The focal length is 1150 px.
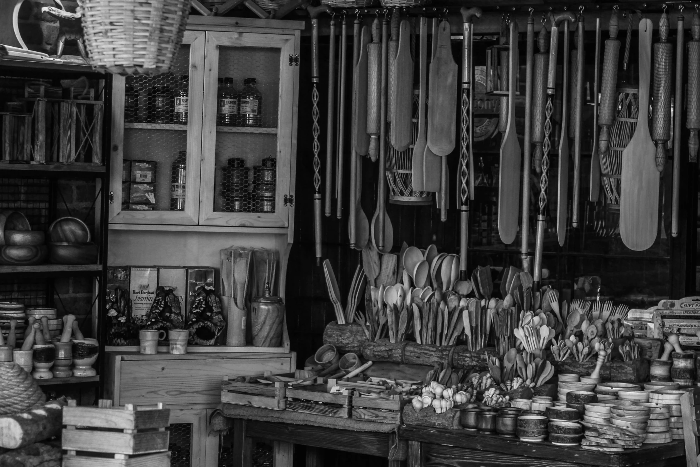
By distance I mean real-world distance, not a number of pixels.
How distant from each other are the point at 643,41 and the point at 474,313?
130 cm

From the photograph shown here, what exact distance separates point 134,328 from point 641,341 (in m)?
2.23

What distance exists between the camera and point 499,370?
452cm

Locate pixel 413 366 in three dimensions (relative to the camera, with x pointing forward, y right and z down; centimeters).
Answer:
(486, 27, 56)

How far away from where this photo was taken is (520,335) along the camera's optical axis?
4535 mm

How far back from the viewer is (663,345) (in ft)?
14.6

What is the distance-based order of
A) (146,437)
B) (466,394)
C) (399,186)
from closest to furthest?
1. (146,437)
2. (466,394)
3. (399,186)

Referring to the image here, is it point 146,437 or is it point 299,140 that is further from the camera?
point 299,140

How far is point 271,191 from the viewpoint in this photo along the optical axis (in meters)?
5.25

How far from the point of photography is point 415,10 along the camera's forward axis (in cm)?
513

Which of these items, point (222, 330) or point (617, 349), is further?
point (222, 330)

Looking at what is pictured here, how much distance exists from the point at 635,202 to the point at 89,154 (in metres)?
2.35

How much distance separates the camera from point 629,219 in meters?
4.67

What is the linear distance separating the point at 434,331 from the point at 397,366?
0.71ft

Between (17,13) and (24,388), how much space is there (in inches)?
86.2

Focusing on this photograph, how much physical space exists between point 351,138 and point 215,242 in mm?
822

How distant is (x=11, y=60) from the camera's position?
474cm

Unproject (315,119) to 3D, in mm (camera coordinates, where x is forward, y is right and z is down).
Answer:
(5224, -157, -518)

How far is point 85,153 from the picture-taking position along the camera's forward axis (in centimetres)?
504

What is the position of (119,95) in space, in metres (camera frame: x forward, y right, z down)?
(5.09, -1.02, -0.61)

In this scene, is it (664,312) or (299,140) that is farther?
(299,140)

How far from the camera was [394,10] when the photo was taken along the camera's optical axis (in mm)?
5015

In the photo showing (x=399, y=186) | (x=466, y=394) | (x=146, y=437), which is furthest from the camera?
(x=399, y=186)
